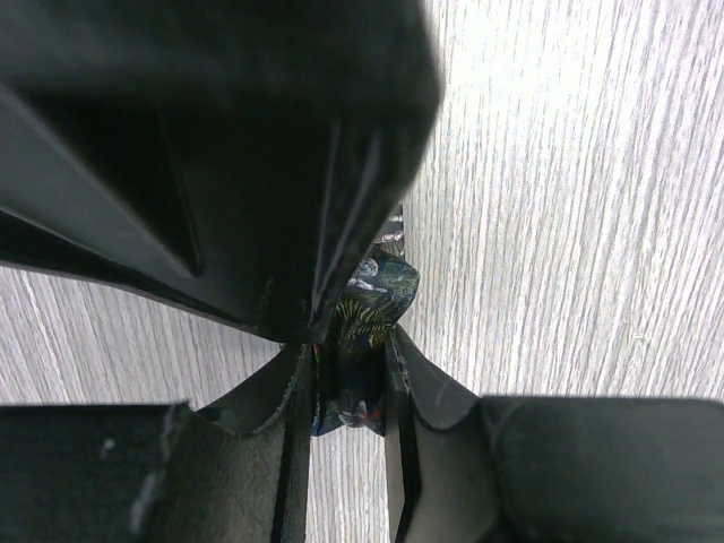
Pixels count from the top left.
Between the spot at pixel (71, 473) and the spot at pixel (356, 352), how far is it (inches)? Format: JSON

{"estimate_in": 3.6}

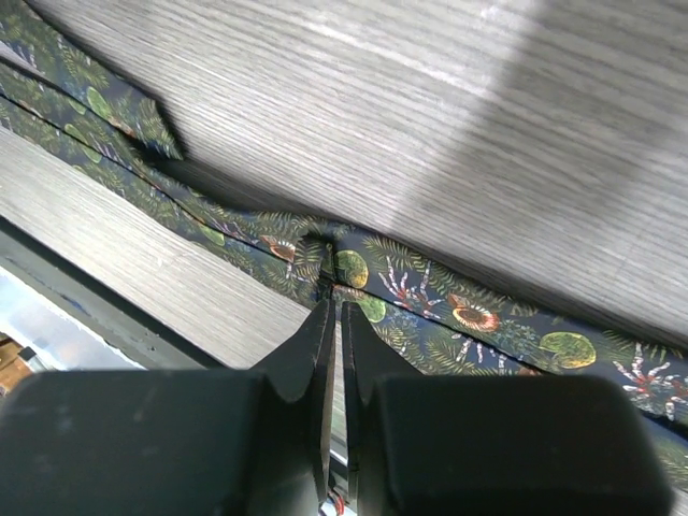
Between the spot at pixel (310, 382) and the spot at pixel (597, 284), how far is it (inches)? Format: JSON

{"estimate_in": 4.1}

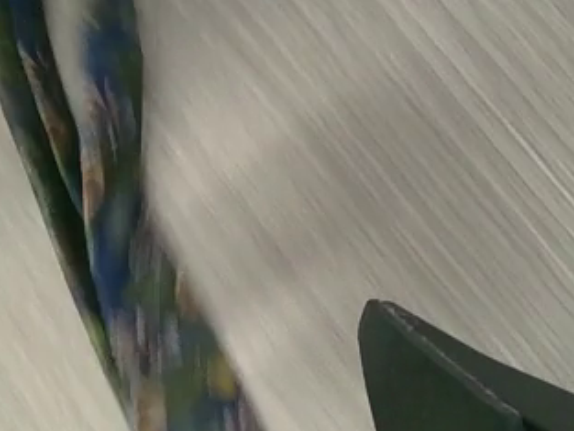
Between the spot at pixel (180, 353) and the spot at pixel (386, 187), how far is it (inches)? Format: JSON

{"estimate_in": 4.1}

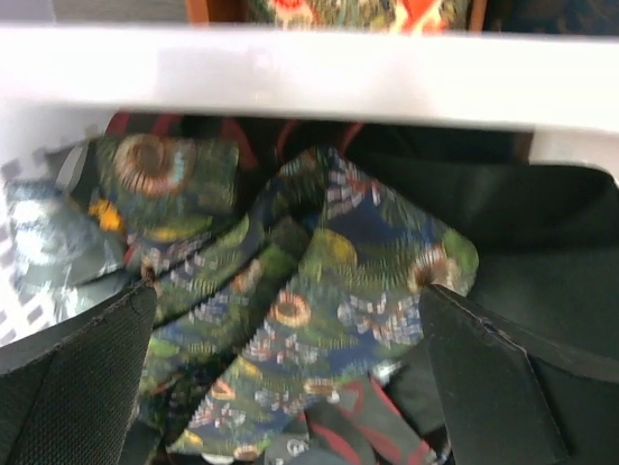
Between the spot at pixel (209, 402) and the spot at pixel (196, 191), how far is it (inches)? Format: JSON

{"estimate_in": 6.0}

